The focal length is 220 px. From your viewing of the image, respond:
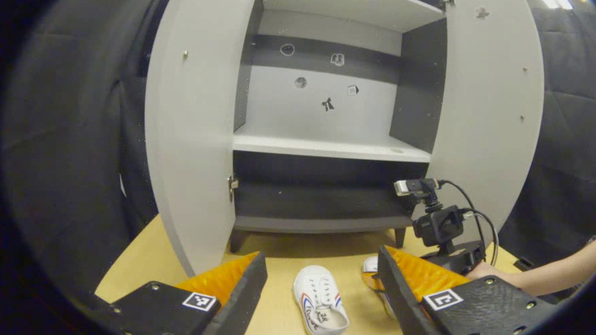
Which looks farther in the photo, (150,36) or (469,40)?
(150,36)

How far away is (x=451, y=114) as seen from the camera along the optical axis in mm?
370

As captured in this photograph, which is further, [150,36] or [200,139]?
[150,36]

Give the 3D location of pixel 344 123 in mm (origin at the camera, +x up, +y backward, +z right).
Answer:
(151, -627, 141)

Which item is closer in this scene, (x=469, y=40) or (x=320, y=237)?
(x=469, y=40)

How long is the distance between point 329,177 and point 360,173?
0.341 ft

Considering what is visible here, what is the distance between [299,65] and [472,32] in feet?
1.54

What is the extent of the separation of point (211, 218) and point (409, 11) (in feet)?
2.18

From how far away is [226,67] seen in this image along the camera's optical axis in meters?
0.28

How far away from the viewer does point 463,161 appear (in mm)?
354

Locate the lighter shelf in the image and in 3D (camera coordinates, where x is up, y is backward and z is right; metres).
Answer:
(329, 146), at (0.050, -0.440, 0.064)

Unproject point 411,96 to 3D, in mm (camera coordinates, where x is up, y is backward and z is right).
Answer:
(218, -510, 316)

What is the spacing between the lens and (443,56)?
0.36 meters

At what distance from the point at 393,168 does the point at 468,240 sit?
1.177 feet

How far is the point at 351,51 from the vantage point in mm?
523

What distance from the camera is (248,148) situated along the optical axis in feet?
1.33

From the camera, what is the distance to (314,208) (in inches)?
21.73

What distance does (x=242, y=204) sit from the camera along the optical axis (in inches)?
21.29
